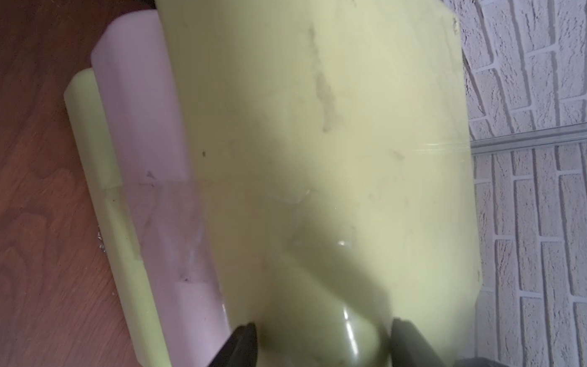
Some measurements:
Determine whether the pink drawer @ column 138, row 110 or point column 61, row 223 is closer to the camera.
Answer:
The pink drawer @ column 138, row 110
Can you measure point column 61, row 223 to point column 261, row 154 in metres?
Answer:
0.217 metres
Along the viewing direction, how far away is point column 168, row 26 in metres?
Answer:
0.097 metres
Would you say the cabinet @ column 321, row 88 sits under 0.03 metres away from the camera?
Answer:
No
